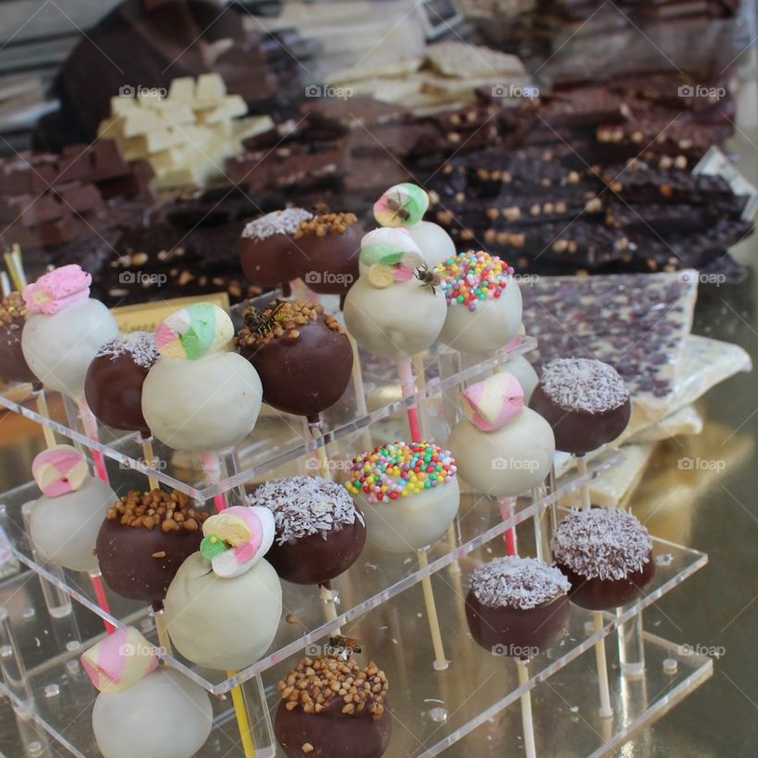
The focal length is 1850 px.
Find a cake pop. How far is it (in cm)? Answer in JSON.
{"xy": [227, 592], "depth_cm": 62.3}
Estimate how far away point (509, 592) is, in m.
0.706
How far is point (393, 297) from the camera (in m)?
0.699
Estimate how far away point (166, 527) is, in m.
0.654
